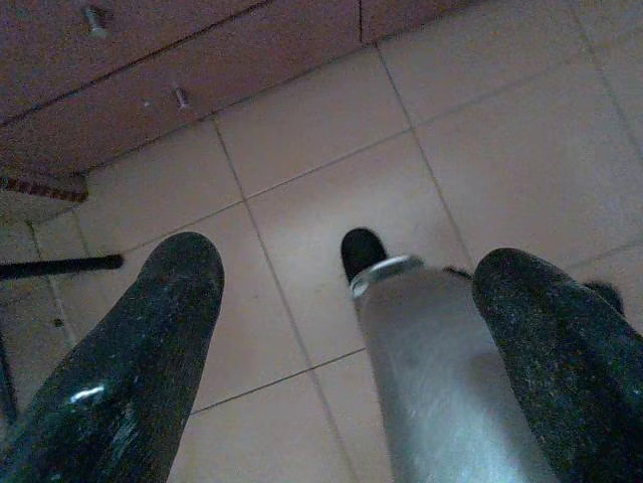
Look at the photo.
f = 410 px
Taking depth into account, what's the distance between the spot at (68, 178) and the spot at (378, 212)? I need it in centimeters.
51.5 cm
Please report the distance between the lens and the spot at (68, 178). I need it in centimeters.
66.9 cm
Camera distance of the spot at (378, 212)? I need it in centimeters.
66.0 cm
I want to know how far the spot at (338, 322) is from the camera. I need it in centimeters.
66.4 cm
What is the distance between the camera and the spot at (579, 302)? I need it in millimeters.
71 mm
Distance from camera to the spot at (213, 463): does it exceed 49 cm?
Yep
